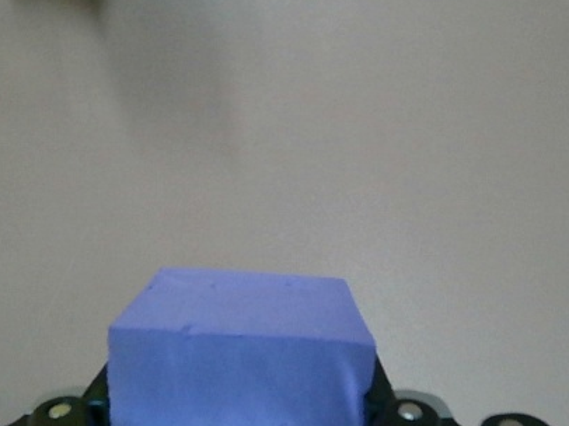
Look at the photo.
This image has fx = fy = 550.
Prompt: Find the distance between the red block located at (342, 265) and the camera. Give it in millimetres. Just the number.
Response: Not in frame

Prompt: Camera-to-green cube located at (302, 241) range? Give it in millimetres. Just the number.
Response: Not in the image

Prompt: Tell me how far into the scene the matte purple foam cube located at (238, 390) sits, measured from the camera. Give it in millimetres. Just the number.
Response: 121

Prompt: I'm checking: the surface at (262, 384) further than 200 millimeters from the camera? Reply YES or NO.
Response: NO

Prompt: Estimate, in the real 3D scene, the distance from the surface at (559, 247) to the surface at (447, 236). Give it in millimetres. Just the number.
Response: 84

